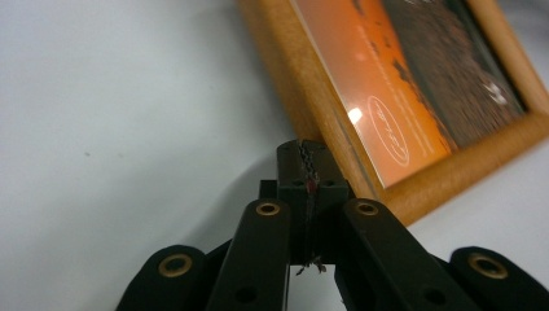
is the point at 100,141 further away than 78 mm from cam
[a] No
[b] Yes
b
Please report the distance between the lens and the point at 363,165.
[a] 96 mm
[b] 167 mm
a
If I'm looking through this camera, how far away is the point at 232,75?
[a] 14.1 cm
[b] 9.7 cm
a
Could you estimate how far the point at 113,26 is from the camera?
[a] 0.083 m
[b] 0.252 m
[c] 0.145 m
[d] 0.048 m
c
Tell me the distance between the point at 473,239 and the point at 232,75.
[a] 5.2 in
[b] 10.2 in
a
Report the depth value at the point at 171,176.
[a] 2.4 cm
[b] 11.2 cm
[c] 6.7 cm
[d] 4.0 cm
b
